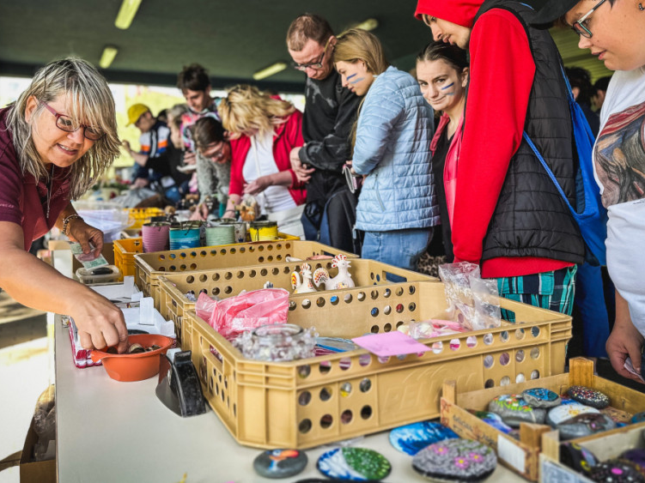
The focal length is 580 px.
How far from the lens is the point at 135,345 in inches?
51.3

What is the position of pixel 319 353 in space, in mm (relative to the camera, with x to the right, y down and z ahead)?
(-7, 221, 1138)

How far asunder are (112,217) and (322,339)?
7.43 ft

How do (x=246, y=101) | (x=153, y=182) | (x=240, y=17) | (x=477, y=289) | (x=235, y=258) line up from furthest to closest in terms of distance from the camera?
(x=240, y=17) > (x=153, y=182) > (x=246, y=101) > (x=235, y=258) > (x=477, y=289)

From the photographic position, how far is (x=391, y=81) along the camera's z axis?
7.34ft

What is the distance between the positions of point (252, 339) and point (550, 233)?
0.98 m

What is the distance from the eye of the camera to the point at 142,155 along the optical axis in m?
6.02

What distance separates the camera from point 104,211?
3.21m

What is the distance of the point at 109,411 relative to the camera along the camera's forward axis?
109 centimetres

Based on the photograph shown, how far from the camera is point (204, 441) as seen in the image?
96cm

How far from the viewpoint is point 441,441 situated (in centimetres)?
88

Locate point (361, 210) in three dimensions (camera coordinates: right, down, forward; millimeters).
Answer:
(162, -130, 2424)

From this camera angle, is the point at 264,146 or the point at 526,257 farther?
the point at 264,146

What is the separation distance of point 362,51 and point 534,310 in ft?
5.29

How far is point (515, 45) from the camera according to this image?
5.23 ft

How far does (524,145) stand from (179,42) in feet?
31.4

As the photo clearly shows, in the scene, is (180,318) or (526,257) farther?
(526,257)

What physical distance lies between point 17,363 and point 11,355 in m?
0.22

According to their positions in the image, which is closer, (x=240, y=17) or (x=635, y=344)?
(x=635, y=344)

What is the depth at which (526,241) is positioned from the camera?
1.59 metres

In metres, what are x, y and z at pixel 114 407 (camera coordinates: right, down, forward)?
(-0.40, 0.32, 1.10)

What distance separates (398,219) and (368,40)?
80cm

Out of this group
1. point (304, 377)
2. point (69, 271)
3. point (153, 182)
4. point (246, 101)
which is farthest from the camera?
point (153, 182)
